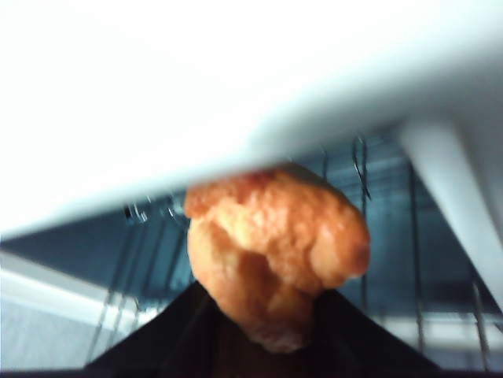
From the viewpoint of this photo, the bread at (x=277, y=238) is 8.2 centimeters away.
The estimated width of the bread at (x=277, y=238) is 3.9 centimeters.
